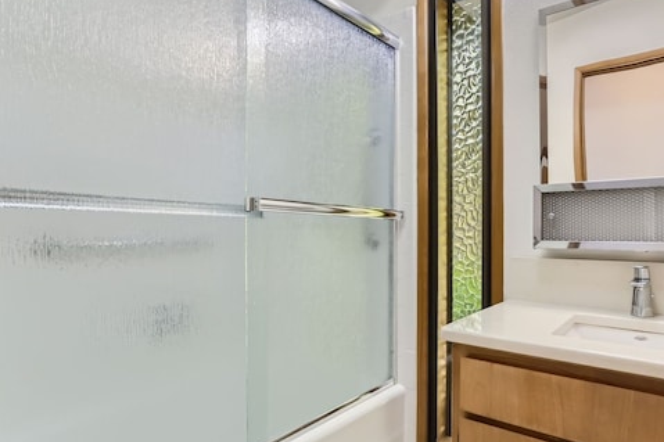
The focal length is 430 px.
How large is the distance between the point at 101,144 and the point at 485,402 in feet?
3.49

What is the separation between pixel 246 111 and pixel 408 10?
90 centimetres

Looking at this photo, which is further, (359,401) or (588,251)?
(359,401)

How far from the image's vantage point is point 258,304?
4.30 feet

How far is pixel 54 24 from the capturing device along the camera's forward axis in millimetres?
951

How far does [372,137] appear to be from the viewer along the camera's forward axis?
1.74 meters

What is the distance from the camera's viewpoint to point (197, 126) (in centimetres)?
119

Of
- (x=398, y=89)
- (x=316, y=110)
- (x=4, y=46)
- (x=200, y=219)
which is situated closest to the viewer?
(x=4, y=46)

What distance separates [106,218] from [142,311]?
0.24 meters

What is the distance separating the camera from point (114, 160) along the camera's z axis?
104 cm

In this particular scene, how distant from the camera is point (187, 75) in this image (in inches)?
45.9

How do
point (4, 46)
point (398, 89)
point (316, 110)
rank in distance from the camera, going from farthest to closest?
1. point (398, 89)
2. point (316, 110)
3. point (4, 46)

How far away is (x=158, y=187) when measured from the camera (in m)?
1.11

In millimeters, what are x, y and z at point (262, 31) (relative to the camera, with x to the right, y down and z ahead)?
(-202, -561, 1316)

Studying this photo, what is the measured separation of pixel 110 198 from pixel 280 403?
2.57 ft

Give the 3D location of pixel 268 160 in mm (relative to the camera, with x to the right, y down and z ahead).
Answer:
(-190, -183, 1333)

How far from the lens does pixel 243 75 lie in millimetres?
1272

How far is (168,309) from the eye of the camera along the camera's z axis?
1139 millimetres

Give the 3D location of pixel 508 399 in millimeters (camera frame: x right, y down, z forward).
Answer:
(397, 402, 947)

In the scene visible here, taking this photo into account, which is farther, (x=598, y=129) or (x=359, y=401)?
(x=359, y=401)

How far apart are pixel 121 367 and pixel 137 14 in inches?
33.2

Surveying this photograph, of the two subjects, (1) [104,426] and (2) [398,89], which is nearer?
(1) [104,426]

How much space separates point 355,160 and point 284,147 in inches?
14.1
